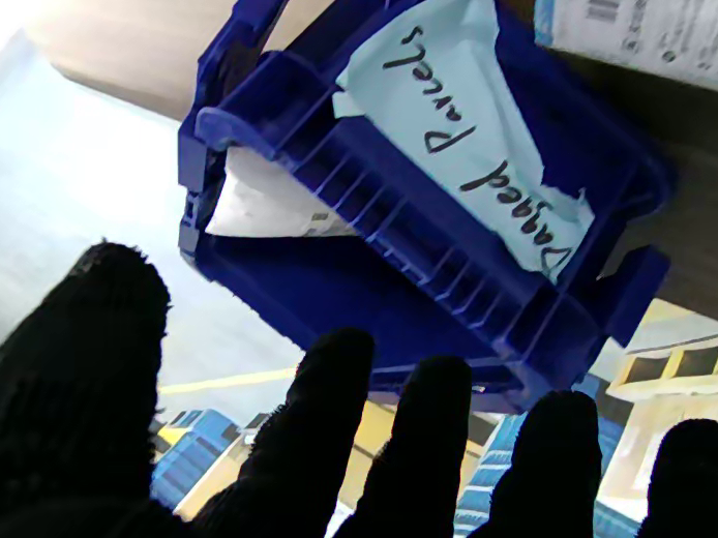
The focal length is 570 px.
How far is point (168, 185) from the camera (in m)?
0.651
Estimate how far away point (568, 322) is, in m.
0.231
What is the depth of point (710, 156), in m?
0.269
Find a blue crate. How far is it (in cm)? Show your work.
Pixel: (426, 284)
Edges: (220, 33), (628, 338)
Size in the image = sqrt((628 - 220)**2 + (338 - 33)**2) = 509 px
Actual size ~ 20.9 cm
Distance = focal length * actual size / size in the image = 570 * 20.9 / 509 = 23.4 cm
